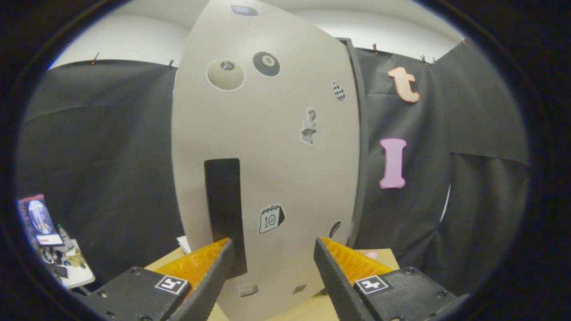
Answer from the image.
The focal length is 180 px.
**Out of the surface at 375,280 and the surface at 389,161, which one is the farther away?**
the surface at 389,161

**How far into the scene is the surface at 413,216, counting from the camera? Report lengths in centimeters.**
approx. 84.4 centimeters

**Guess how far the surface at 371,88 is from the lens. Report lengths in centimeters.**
approx. 89.6 centimeters

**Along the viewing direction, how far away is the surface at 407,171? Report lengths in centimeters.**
approx. 86.0 centimeters

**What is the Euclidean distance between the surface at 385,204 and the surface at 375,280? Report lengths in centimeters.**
approx. 102.6 centimeters

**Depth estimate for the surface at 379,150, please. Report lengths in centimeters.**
approx. 90.9 centimeters

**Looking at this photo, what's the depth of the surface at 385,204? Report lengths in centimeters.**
approx. 90.5 centimeters

